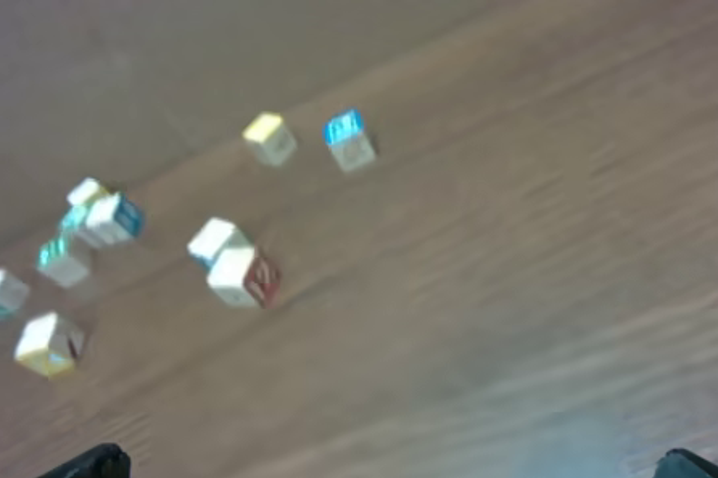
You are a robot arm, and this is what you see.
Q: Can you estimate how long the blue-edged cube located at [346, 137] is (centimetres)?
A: Roughly 4.4 centimeters.
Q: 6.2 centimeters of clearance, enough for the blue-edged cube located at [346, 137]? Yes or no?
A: yes
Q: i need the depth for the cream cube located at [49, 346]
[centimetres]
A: Depth: 37.9 centimeters.
